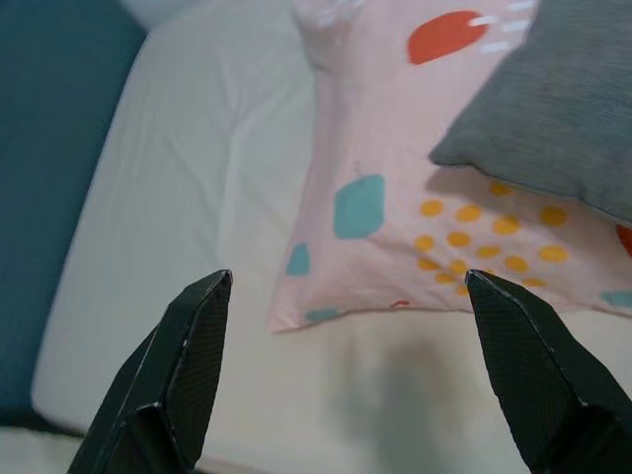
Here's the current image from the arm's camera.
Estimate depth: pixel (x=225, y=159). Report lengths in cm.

63.6 cm.

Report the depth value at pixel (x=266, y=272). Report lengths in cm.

49.0 cm.

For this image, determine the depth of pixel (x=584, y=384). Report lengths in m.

0.069 m.

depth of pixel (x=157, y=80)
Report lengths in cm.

85.2 cm.

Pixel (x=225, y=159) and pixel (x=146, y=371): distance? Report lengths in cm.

59.4 cm.

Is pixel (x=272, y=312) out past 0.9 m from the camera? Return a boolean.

False

